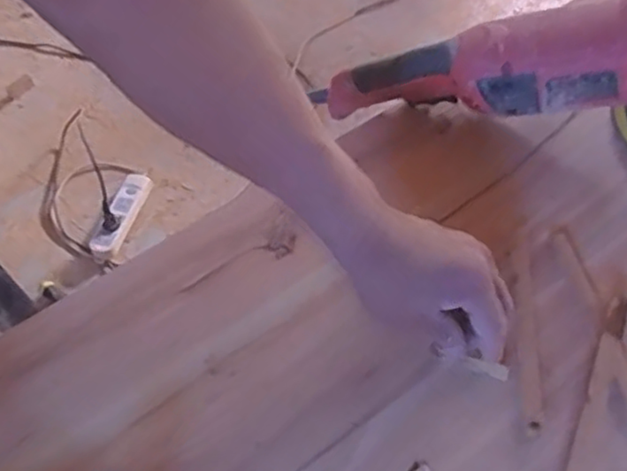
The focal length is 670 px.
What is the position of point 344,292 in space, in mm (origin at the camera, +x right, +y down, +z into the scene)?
(25, 46, 538)

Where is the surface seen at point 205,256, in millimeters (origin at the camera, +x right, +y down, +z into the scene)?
(-93, 18, 577)

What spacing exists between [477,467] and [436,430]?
0.036m

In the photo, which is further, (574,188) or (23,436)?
(574,188)

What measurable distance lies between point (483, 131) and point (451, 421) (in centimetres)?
27.8

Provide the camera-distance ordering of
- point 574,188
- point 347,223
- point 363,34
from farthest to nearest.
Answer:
point 363,34 > point 574,188 > point 347,223

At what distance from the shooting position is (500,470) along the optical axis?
1.496ft

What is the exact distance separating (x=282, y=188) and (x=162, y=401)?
0.645 feet

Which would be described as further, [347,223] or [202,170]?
[202,170]

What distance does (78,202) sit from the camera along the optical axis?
138.8 centimetres

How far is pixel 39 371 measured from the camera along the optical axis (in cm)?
52.6

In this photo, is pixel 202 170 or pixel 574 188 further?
pixel 202 170

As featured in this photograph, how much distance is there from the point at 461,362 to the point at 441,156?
213 mm

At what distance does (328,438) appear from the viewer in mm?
478

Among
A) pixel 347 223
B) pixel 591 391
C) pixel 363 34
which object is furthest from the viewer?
pixel 363 34

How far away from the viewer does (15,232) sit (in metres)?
1.351

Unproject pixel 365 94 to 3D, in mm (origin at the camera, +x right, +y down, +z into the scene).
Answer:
(49, -132, 630)

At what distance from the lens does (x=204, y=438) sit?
0.484 meters

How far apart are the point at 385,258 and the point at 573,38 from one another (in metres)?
0.263

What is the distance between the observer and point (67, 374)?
1.710ft

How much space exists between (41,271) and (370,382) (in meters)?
0.981

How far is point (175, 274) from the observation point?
1.861ft

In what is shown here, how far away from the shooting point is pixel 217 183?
1.435 metres
